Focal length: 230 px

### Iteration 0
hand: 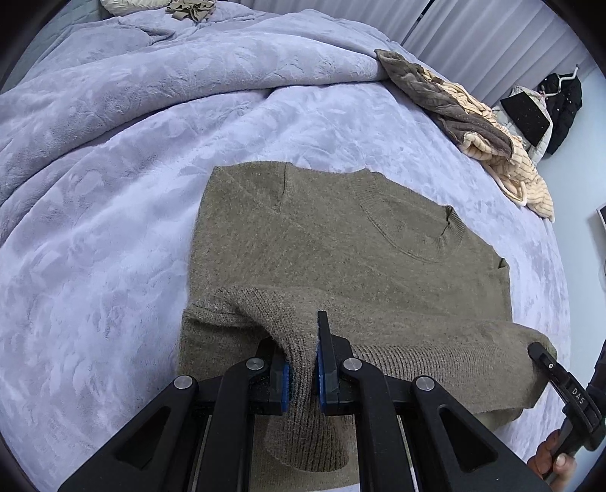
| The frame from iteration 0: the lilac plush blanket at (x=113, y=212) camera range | 15.6 cm. |

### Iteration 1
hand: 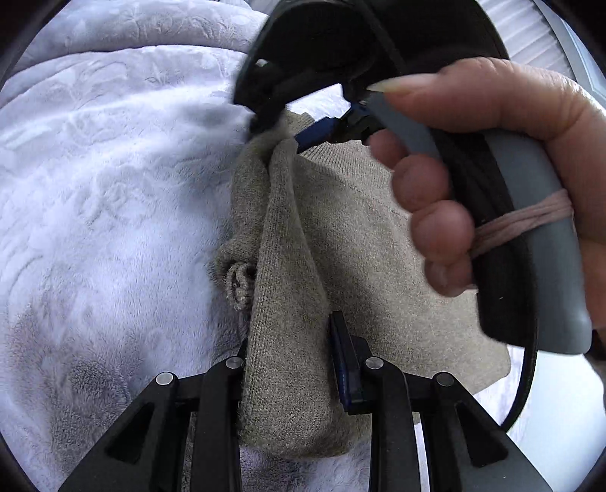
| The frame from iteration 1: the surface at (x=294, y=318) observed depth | 9.1 cm. |
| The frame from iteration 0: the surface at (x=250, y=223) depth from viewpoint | 18.6 cm. |
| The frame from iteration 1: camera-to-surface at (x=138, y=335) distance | 7.1 cm. |
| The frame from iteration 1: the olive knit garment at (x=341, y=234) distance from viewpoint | 14.8 cm. |
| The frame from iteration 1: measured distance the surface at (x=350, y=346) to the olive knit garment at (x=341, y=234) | 8.0 cm. |
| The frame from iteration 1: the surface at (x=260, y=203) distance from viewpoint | 10.8 cm. |
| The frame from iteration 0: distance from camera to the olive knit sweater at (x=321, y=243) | 20.2 cm. |
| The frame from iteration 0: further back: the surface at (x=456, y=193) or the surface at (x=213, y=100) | The surface at (x=456, y=193). |
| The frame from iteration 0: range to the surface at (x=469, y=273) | 25.7 cm. |
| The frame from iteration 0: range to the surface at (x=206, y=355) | 11.5 cm. |
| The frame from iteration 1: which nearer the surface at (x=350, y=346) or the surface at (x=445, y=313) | The surface at (x=350, y=346). |
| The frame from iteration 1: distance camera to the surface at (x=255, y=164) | 11.9 cm. |
